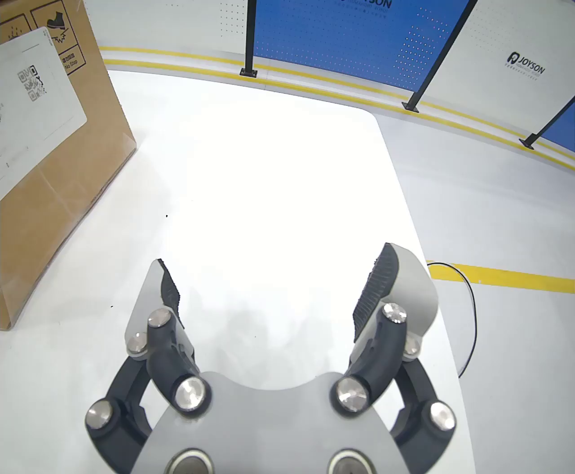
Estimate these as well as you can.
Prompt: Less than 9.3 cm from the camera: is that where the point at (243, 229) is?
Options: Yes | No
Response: No

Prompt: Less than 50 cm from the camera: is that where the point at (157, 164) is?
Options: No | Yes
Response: Yes

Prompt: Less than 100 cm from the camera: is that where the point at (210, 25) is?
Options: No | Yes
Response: No

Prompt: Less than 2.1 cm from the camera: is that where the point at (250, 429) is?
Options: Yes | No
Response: No

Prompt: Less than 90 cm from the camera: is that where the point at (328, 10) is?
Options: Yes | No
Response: No

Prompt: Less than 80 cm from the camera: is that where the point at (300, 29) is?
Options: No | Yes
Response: No

